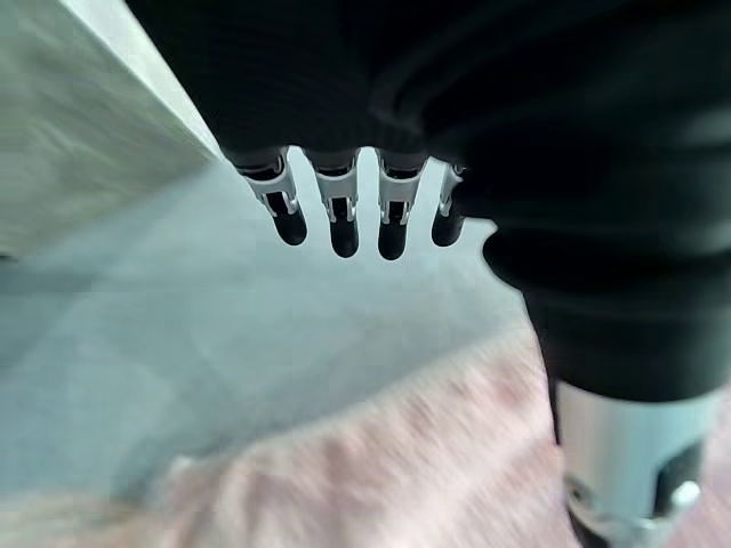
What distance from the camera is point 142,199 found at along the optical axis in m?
0.232

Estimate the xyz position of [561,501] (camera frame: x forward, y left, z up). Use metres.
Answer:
(0.195, -0.102, -0.113)

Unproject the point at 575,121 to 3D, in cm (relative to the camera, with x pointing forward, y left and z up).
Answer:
(4.5, -2.5, 2.2)

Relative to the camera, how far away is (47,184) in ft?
0.608

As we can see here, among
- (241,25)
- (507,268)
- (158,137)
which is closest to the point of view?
(241,25)

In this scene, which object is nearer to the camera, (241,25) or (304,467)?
(241,25)

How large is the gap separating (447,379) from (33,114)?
0.227 m

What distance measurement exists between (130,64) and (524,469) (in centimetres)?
26.5

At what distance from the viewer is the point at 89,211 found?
22.0 centimetres

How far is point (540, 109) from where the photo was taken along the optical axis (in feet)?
0.151

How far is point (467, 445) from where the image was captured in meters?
0.201

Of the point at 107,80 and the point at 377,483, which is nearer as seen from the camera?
the point at 107,80

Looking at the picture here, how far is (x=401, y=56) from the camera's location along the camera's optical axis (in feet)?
0.153

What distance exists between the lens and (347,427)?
8.17 inches

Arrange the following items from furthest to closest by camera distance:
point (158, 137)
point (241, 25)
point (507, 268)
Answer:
point (158, 137), point (507, 268), point (241, 25)

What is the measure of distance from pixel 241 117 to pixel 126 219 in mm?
212

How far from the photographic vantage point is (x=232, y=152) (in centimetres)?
8.4

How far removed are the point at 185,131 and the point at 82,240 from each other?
4.45 inches

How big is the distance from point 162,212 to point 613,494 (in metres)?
0.259

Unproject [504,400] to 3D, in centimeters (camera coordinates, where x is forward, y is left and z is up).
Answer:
(20.3, -7.4, -6.0)

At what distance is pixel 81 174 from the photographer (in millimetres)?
189

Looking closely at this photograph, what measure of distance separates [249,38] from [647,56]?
4.7 cm

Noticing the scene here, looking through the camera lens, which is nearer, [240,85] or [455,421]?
[240,85]
